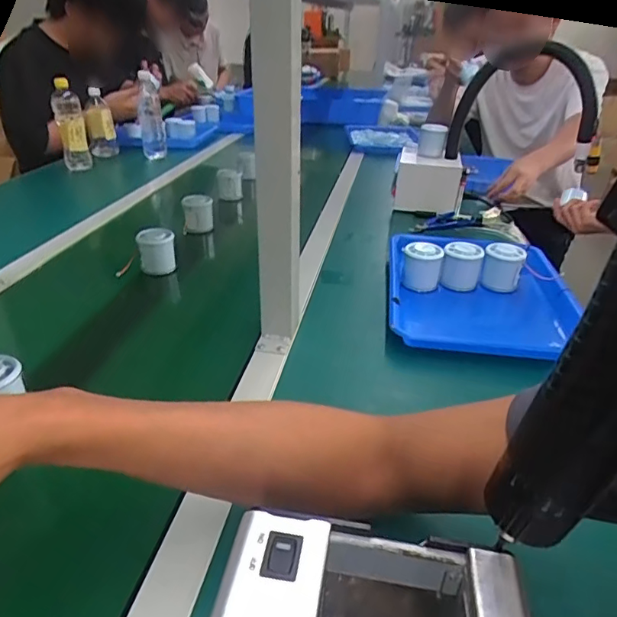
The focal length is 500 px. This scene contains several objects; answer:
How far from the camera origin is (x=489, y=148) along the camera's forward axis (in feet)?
5.673

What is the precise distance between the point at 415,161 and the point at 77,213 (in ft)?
3.386

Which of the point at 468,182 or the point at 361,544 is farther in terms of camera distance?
the point at 468,182

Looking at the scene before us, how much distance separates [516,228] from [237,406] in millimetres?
813

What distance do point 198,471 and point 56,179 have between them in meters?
1.360

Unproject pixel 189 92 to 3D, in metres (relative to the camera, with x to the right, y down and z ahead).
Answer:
(-0.490, -0.891, 2.048)

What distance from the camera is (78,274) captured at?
1.543 metres

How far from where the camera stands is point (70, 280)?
1.540 metres

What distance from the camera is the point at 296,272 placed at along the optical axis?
1.913 feet

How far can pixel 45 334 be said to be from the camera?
1.553 meters

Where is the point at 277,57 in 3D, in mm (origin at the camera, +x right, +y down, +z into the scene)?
(-29, -233, 460)

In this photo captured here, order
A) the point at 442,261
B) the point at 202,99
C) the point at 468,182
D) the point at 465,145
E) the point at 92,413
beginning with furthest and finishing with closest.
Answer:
the point at 202,99
the point at 465,145
the point at 468,182
the point at 442,261
the point at 92,413

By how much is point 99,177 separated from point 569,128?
4.057ft

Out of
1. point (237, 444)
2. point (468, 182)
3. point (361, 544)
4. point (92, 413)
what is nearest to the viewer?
point (361, 544)

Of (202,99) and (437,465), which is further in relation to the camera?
(202,99)

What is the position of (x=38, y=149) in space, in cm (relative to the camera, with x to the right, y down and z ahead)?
(-73.8, -43.5, 135.6)

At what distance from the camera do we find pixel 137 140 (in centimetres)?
150.5

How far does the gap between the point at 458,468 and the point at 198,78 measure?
2080 mm

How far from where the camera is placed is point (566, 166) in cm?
116.3

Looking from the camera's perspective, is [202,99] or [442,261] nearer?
[442,261]

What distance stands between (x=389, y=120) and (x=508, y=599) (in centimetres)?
186.1

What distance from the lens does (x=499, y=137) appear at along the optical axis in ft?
5.272

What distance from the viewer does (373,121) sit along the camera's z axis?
1842 millimetres
